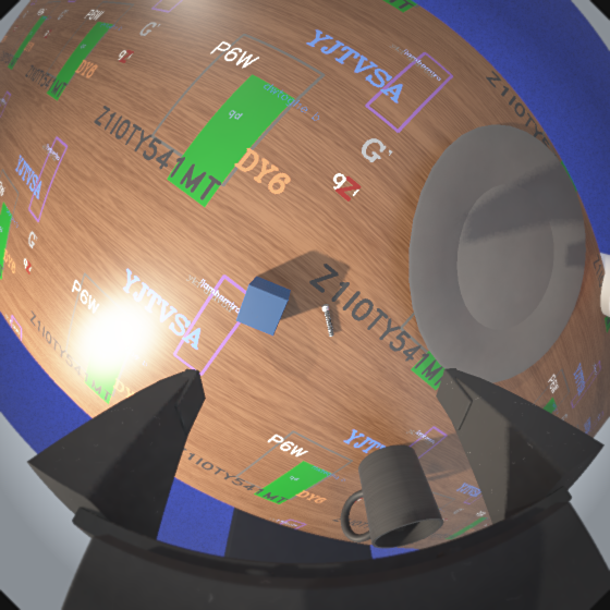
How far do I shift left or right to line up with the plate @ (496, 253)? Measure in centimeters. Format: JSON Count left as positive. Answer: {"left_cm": -15.5}
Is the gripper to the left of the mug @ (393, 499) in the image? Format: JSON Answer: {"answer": true}
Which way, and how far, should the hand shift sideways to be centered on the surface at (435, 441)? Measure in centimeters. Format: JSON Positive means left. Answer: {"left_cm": -14.2}
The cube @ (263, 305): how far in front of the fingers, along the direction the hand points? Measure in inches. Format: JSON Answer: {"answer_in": 2.7}
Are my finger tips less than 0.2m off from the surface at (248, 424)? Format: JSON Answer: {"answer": true}
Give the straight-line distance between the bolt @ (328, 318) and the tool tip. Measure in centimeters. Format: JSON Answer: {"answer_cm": 9.1}
